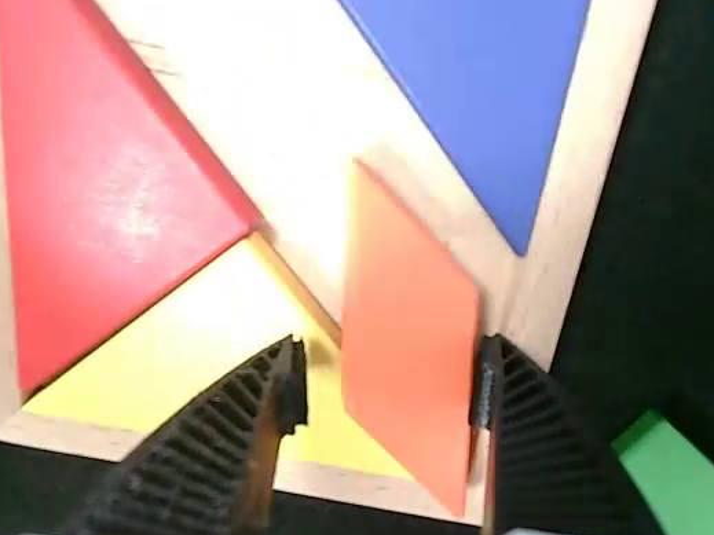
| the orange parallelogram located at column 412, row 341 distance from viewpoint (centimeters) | 13 |
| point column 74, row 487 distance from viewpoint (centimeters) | 16 |
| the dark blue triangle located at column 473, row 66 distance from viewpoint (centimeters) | 11 |
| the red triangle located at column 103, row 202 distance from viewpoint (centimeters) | 12 |
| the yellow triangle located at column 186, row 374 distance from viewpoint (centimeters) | 14 |
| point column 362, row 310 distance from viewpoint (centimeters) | 13 |
